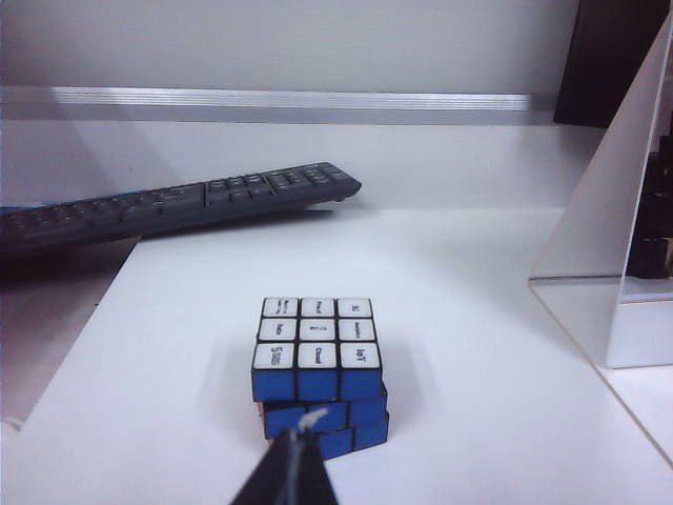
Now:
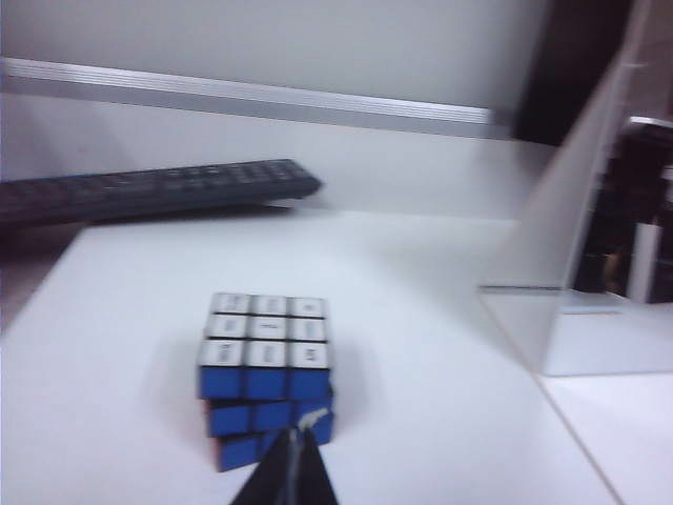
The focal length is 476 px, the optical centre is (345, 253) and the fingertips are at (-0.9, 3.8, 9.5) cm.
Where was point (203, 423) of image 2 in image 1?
[260, 425]
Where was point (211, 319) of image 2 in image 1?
[263, 323]
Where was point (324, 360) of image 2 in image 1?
[375, 359]
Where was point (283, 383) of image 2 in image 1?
[335, 384]
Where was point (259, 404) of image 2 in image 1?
[311, 405]
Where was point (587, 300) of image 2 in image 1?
[646, 287]
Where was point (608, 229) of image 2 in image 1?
[663, 212]
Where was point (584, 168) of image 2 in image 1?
[634, 148]
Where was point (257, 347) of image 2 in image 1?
[308, 349]
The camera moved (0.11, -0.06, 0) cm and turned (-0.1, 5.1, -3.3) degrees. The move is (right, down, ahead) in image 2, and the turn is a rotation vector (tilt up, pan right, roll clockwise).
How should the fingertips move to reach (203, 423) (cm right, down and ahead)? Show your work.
In image 1: (260, 425)
Lens distortion: small
Corrected for the turn = (260, 425) rotated by (0.1, -5.1, 3.3) degrees = (206, 421)
Parallax in x = 206 − 203 = 3 px, too small to triangulate
Depth by eye ≈ 24.1 cm
Right of the camera = (x − centre x) × depth / focal length = (203 − 345) × 24.1 / 476 = -7.2 cm
Down from the camera = (y − centre y) × depth / focal length = (423 − 253) × 24.1 / 476 = 8.6 cm
From the fingertips = (right, down, depth) − fingertips = (-7.2, 8.6, 24.1) − (-0.9, 3.8, 9.5) = (-6.3, 4.8, 14.6) cm
Is that point where the fingertips would close? no
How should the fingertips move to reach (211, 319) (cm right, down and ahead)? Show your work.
In image 1: (263, 323)
Lens distortion: small
Corrected for the turn = (263, 323) rotated by (0.1, -5.1, 3.3) degrees = (215, 317)
Parallax in x = 215 − 211 = 4 px, too small to triangulate
Depth by eye ≈ 23.1 cm
Right of the camera = (x − centre x) × depth / focal length = (211 − 345) × 23.1 / 476 = -6.5 cm
Down from the camera = (y − centre y) × depth / focal length = (319 − 253) × 23.1 / 476 = 3.2 cm
From the fingertips = (right, down, depth) − fingertips = (-6.5, 3.2, 23.1) − (-0.9, 3.8, 9.5) = (-5.6, -0.6, 13.6) cm
Is that point where the fingertips would close? no
